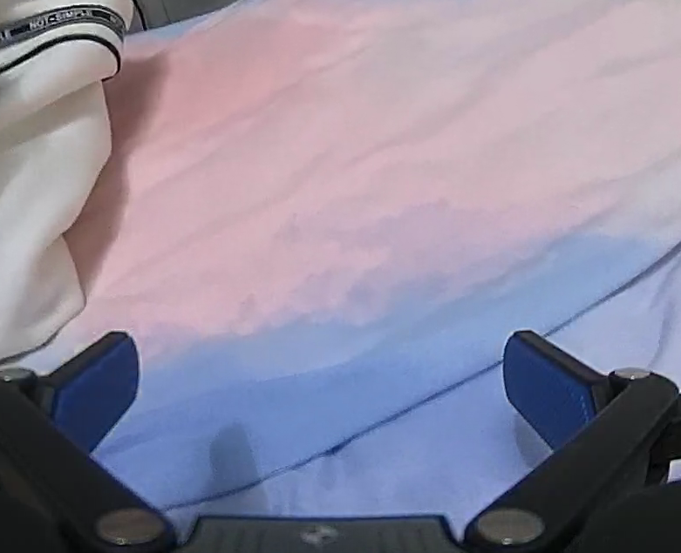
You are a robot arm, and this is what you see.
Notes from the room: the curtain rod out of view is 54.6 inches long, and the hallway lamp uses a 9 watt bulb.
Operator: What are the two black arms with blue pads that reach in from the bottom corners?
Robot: Gripper fingers
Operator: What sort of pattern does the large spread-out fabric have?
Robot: Soft, cloud-like blend of colours
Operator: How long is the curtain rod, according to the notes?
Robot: 54.6 inches
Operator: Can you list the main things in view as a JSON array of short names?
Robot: ["pink and blue fabric", "white cloth item with black trim", "black gripper with blue pads"]
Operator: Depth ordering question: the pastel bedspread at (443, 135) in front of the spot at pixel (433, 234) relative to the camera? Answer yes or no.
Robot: No
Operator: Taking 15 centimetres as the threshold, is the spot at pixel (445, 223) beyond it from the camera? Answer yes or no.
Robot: Yes
